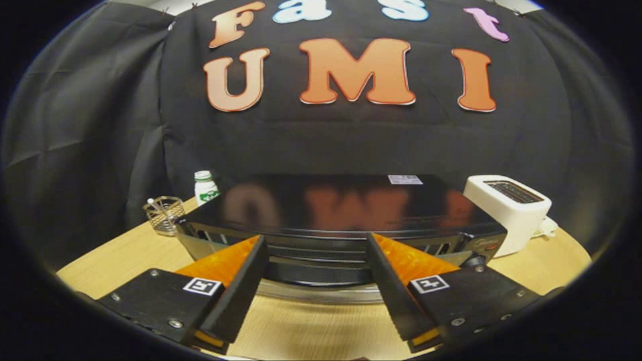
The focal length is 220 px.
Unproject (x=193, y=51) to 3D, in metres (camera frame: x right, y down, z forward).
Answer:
(-0.514, -0.581, 0.616)

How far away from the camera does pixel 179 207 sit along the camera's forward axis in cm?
46.3

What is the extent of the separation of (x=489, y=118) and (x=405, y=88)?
327mm

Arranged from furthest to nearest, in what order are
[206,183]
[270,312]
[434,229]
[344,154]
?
[344,154]
[206,183]
[270,312]
[434,229]

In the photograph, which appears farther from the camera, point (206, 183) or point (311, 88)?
point (311, 88)

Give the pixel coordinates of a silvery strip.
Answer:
(318,295)

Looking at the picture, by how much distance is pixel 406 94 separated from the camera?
575 millimetres

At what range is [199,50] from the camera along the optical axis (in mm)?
616

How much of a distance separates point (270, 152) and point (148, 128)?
576 millimetres

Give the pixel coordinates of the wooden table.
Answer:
(298, 333)

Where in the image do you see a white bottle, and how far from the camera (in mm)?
(205,186), 418 mm

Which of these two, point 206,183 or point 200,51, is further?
point 200,51

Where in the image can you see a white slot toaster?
(509,204)

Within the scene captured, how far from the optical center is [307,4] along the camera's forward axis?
492mm

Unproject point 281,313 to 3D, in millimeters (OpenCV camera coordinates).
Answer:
(-51, 208, 241)

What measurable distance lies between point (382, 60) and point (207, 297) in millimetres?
704

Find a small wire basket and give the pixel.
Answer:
[164, 214]

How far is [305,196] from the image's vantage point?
0.290 metres

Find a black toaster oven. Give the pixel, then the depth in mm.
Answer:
[345, 200], 276 mm

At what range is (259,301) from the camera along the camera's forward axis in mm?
257

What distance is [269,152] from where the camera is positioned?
2.408 feet

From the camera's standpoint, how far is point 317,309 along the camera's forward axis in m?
0.245

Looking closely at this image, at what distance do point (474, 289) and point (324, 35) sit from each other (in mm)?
744
